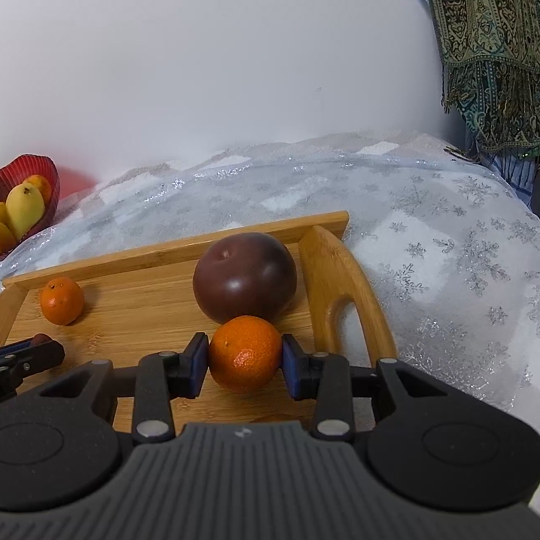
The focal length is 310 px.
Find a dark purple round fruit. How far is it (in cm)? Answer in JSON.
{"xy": [246, 274], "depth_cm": 17.5}
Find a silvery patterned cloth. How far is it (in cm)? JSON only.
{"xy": [477, 289], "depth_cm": 18.5}
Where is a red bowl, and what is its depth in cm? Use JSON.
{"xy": [2, 180], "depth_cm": 46.7}
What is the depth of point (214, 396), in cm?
17.1
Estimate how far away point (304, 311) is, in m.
0.200
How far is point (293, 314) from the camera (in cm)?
20.0
